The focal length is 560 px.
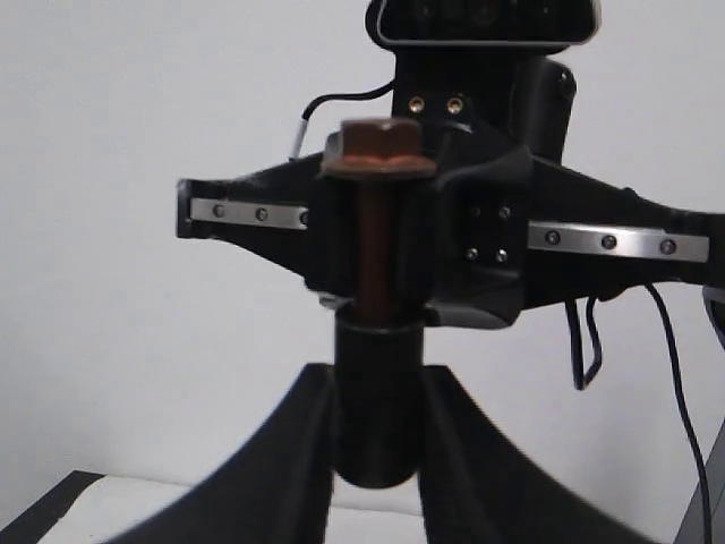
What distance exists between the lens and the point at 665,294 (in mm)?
581

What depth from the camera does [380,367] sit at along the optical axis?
0.322ft

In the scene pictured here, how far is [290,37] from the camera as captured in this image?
0.561 meters

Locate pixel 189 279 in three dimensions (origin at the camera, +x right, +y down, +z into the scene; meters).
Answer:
(-0.201, 0.037, 0.649)

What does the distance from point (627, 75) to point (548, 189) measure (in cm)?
44.4

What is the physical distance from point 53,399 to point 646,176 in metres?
0.735

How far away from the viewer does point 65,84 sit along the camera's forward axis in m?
0.605

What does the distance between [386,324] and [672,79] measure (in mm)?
548

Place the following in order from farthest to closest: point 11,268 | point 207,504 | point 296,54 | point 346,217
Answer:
point 11,268
point 296,54
point 346,217
point 207,504

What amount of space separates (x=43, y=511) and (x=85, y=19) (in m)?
0.574

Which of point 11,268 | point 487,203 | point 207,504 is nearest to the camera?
point 207,504

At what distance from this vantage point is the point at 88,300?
671mm

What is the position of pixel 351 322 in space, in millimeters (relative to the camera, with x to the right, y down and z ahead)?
(-2, 13, 99)

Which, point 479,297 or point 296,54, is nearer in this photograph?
point 479,297

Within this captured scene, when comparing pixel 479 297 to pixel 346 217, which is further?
pixel 479 297

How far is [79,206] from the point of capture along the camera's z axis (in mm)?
641

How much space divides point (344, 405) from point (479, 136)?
3.54 inches

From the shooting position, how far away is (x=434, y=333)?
2.032ft

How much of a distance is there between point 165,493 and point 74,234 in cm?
34.6

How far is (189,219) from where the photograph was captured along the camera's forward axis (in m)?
0.177

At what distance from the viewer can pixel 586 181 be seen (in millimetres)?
163

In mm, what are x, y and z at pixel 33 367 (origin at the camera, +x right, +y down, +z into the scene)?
(-411, 150, 704)

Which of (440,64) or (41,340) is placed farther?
(41,340)
